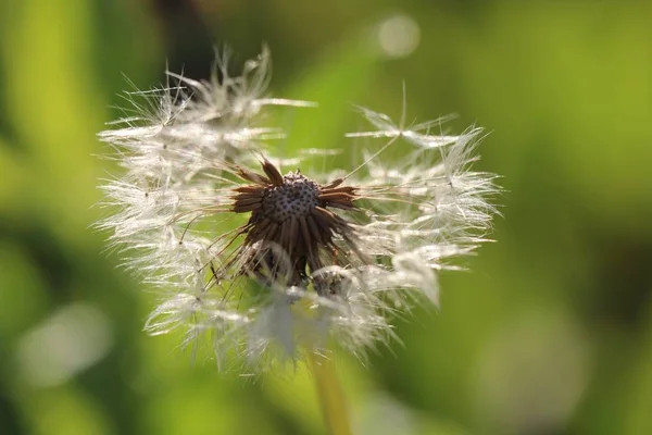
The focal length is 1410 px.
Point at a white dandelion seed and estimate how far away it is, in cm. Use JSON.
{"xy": [283, 223], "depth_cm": 13.4}
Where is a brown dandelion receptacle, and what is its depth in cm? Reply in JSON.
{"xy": [293, 223], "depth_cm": 13.3}
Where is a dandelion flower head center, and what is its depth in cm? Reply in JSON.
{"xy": [290, 198], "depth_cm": 13.5}
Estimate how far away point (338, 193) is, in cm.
13.8
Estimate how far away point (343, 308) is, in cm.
12.8
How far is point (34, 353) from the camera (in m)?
0.179
